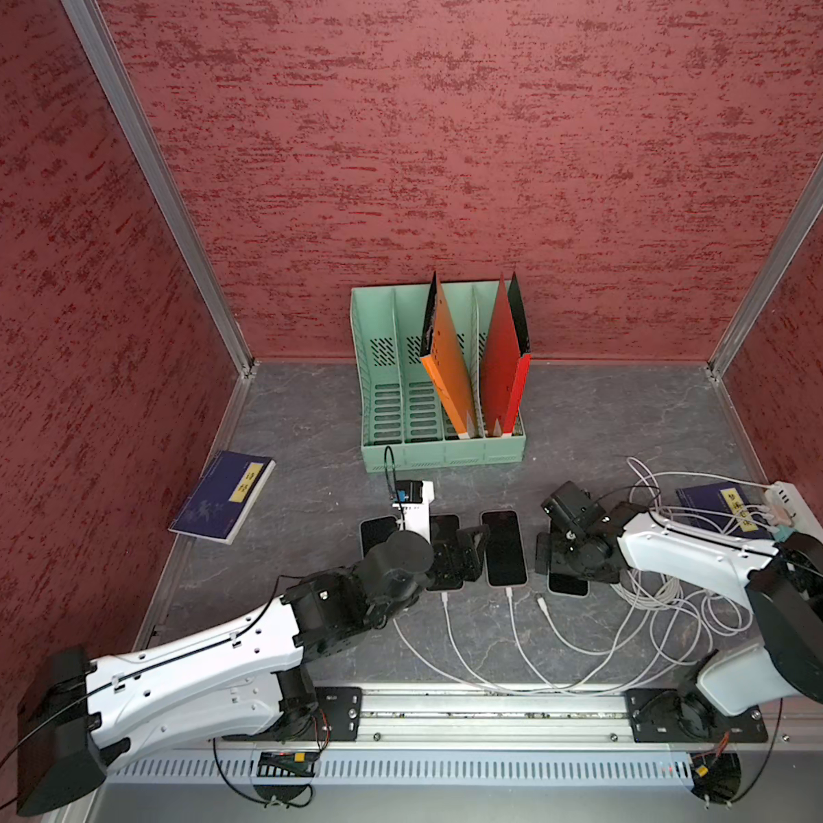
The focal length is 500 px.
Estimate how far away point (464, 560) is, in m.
0.654
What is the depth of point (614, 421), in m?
1.127
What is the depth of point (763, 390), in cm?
110.4
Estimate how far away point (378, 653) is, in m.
0.813
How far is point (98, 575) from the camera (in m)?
0.768
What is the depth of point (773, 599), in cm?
44.4
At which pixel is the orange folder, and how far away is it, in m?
(444, 361), 0.858 m
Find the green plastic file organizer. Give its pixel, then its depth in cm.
(407, 424), 111.2 cm
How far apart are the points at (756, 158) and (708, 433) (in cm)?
55.0
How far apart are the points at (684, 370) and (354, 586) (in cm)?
99.5
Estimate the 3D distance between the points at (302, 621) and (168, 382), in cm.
64.4
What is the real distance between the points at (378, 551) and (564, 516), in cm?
31.3
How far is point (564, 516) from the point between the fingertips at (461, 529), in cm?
15.6
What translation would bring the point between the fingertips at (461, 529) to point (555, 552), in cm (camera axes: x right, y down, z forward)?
15.6, 5.4, 6.7
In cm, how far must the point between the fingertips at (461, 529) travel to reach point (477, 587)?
19.0
